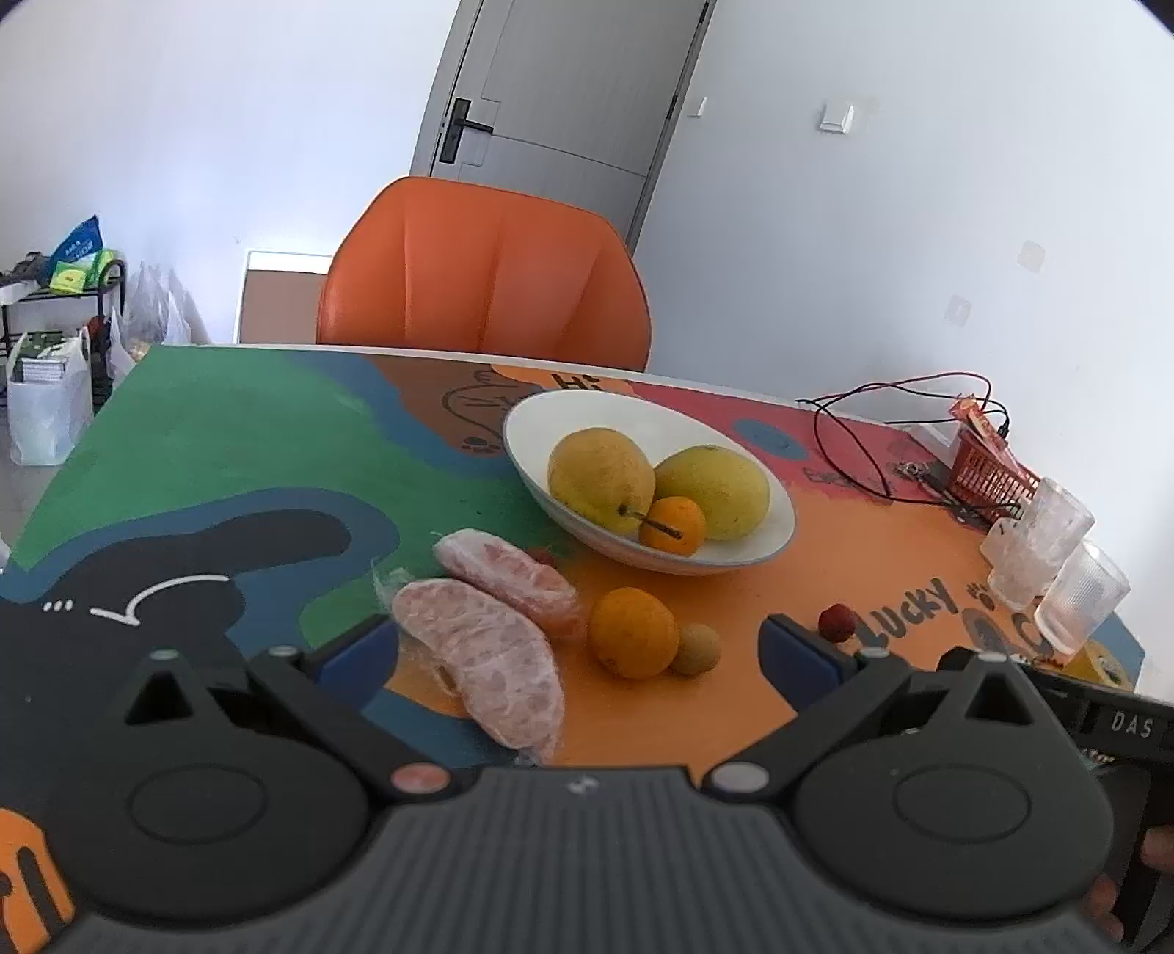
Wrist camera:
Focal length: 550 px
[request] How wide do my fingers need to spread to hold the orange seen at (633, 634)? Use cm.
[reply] 4.3
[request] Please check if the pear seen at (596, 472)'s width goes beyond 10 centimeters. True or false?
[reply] false
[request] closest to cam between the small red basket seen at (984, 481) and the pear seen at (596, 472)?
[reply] pear
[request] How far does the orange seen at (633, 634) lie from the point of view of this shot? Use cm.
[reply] 23.1
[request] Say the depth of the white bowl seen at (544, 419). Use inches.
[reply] 15.1
